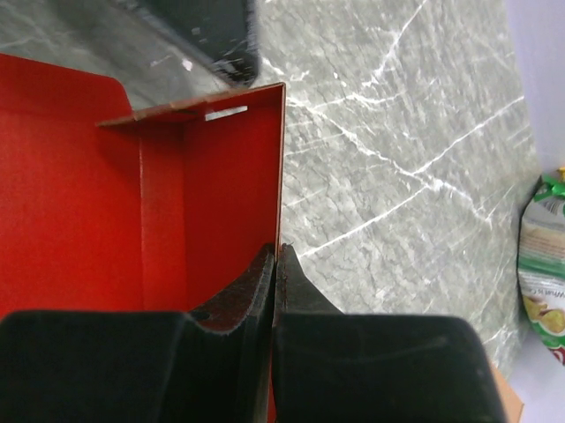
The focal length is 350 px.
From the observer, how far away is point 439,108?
36.6cm

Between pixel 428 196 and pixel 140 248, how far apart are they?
286 millimetres

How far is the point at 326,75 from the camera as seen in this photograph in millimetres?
265

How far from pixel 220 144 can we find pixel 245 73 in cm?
4.9

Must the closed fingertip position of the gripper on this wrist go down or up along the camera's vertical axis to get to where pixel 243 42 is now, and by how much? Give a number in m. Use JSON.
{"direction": "up", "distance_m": 0.077}

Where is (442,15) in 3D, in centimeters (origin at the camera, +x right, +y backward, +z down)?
(16.3, -36.3, -20.6)

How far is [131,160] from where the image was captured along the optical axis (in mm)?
179

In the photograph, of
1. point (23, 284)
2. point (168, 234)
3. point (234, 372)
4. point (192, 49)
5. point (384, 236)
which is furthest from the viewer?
point (384, 236)

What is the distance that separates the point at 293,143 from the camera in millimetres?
248

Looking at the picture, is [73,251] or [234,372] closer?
[234,372]

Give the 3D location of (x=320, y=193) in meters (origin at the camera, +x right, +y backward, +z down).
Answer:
(0.024, -0.265, -0.012)

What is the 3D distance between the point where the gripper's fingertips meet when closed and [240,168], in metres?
0.043

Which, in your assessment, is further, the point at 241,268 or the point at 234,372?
the point at 241,268

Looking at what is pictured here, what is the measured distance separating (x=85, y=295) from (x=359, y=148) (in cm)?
22.2

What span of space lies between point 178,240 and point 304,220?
9.6cm

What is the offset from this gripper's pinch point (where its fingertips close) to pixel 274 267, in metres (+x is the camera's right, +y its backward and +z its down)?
(0.000, 0.032, 0.001)

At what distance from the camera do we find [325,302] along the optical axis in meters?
0.084

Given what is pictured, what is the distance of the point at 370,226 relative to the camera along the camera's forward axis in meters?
0.303

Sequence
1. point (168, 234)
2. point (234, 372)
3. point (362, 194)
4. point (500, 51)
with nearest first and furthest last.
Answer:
1. point (234, 372)
2. point (168, 234)
3. point (362, 194)
4. point (500, 51)

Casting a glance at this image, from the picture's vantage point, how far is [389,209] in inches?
12.59

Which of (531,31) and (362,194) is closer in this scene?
(362,194)

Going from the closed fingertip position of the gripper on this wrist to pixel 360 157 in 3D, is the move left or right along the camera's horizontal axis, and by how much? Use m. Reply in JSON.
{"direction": "right", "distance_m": 0.066}

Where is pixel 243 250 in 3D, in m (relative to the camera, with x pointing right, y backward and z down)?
(-0.021, -0.163, 0.019)

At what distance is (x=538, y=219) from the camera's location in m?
0.484

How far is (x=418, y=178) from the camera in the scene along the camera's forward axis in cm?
34.7

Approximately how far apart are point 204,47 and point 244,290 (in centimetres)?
8.1

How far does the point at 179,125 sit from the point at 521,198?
52.6 centimetres
